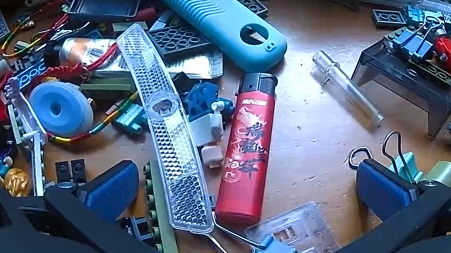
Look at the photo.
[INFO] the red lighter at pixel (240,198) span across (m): 0.02
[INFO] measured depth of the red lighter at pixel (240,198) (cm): 14
